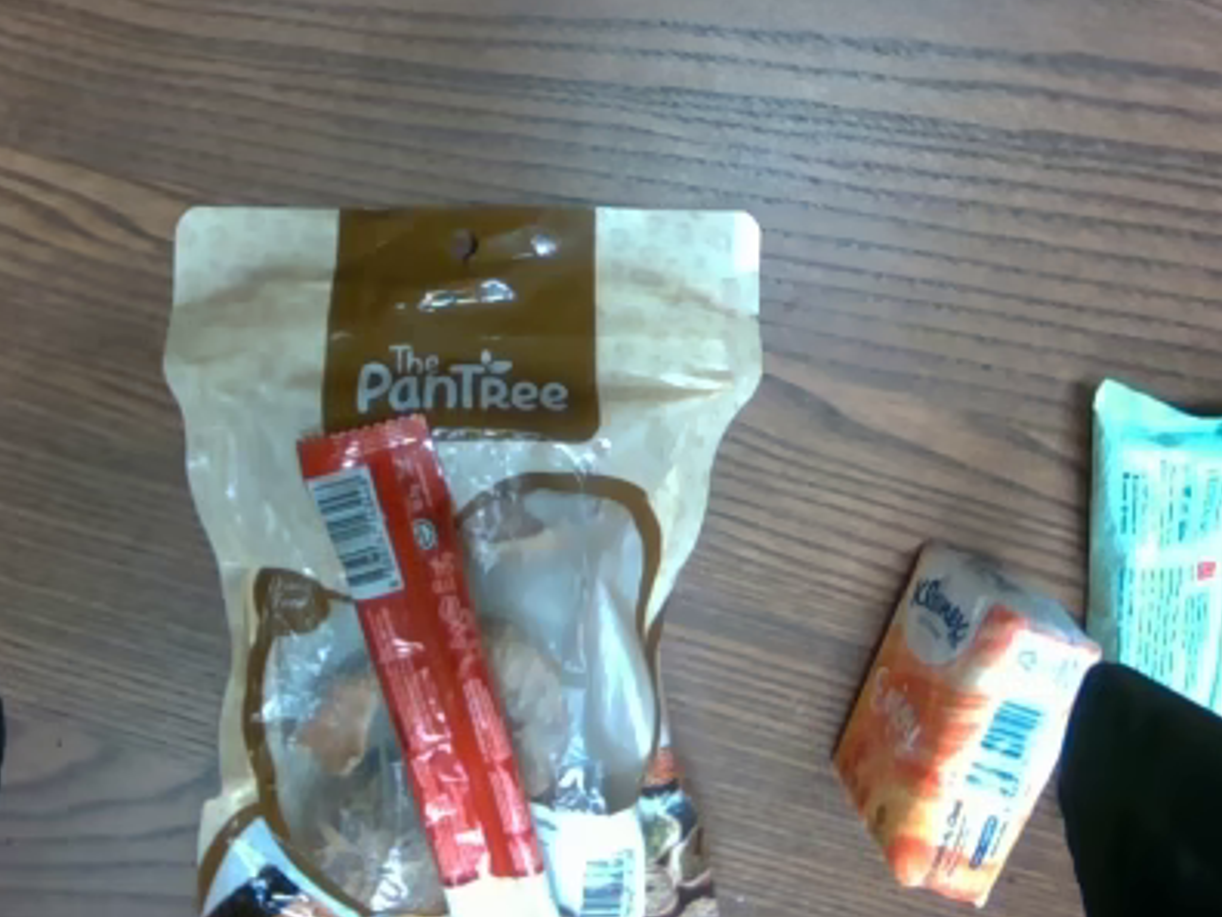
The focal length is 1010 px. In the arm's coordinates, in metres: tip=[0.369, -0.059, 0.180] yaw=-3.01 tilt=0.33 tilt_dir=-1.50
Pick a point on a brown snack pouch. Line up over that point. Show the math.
Brown snack pouch: pixel (448, 396)
Spot straight below the gripper: (499, 417)
Error right in the image: about -0.012 m
Error up in the image: about 0.005 m
Image right, in the arm's axes = (cos(yaw), sin(yaw)) = (cos(-3.01), sin(-3.01)) = (-0.991, -0.131)
Image up, in the arm's axes = (-sin(yaw), cos(yaw)) = (0.131, -0.991)
Move = error right * image right + error up * image up = -0.012 * (-0.991, -0.131) + 0.005 * (0.131, -0.991) = (0.013, -0.003) m
New position = tip + move = (0.369, -0.059) + (0.013, -0.003) = (0.382, -0.062) m
Length of the move = sqrt(0.013^2 + (-0.003)^2) = 0.013 m
Lined up before the move (within 0.02 m)? 0.013 < 0.02, so yes
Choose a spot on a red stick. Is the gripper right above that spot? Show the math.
Red stick: pixel (421, 659)
Spot straight below the gripper: (499, 417)
Error right in the image: about -0.020 m
Error up in the image: about -0.061 m
Image right, in the arm's axes = (cos(yaw), sin(yaw)) = (cos(-3.01), sin(-3.01)) = (-0.991, -0.131)
Image up, in the arm's axes = (-sin(yaw), cos(yaw)) = (0.131, -0.991)
Move = error right * image right + error up * image up = -0.020 * (-0.991, -0.131) + (-0.061) * (0.131, -0.991) = (0.012, 0.063) m
New position = tip + move = (0.369, -0.059) + (0.012, 0.063) = (0.381, 0.004) m
Length of the move = sqrt(0.012^2 + 0.063^2) = 0.064 m
Lined up (within 0.02 m)? 0.064 >= 0.02, so no
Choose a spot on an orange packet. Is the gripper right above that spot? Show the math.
Orange packet: pixel (970, 717)
Spot straight below the gripper: (499, 417)
Error right in the image: about 0.114 m
Error up in the image: about -0.070 m
Image right, in the arm's axes = (cos(yaw), sin(yaw)) = (cos(-3.01), sin(-3.01)) = (-0.991, -0.131)
Image up, in the arm's axes = (-sin(yaw), cos(yaw)) = (0.131, -0.991)
Move = error right * image right + error up * image up = 0.114 * (-0.991, -0.131) + (-0.070) * (0.131, -0.991) = (-0.122, 0.054) m
New position = tip + move = (0.369, -0.059) + (-0.122, 0.054) = (0.247, -0.005) m
Length of the move = sqrt((-0.122)^2 + 0.054^2) = 0.133 m
Lined up (within 0.02 m)? 0.133 >= 0.02, so no
